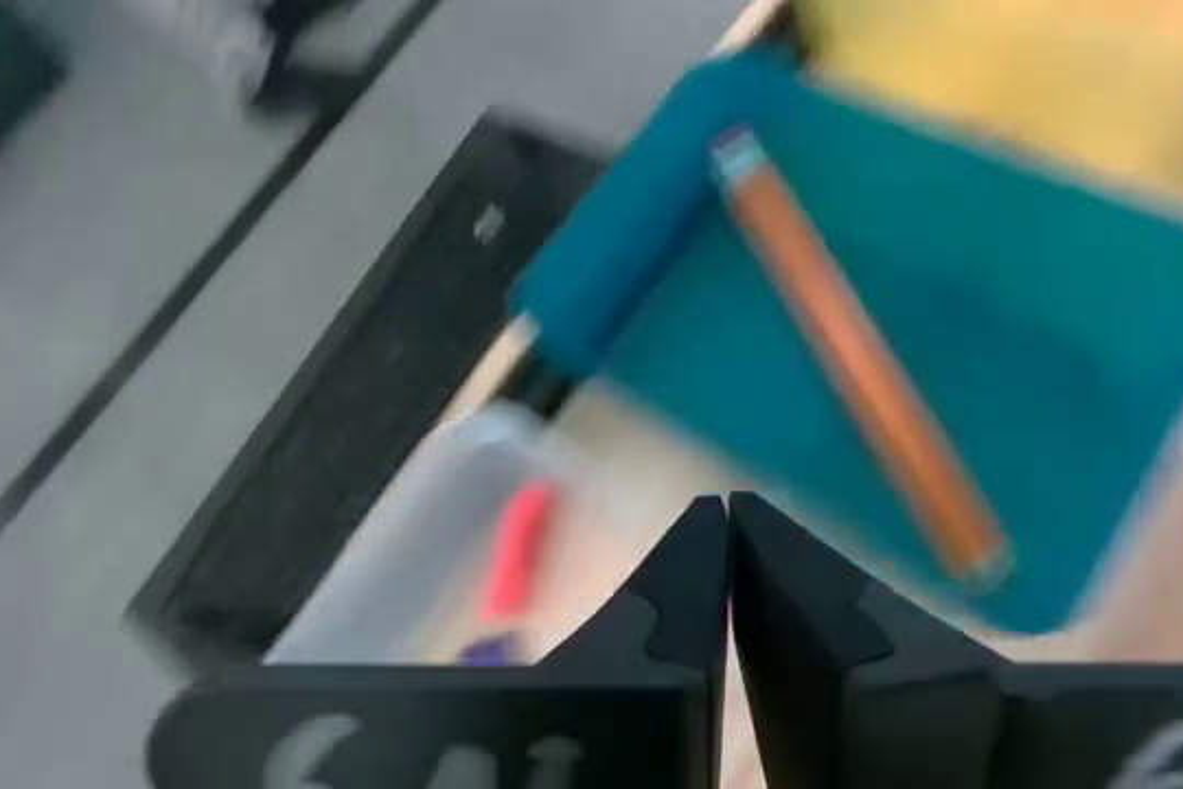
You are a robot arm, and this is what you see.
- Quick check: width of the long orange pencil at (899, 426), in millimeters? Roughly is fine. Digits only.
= 23
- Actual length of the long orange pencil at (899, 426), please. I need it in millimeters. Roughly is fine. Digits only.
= 184
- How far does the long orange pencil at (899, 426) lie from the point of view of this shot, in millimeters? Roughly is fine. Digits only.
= 239
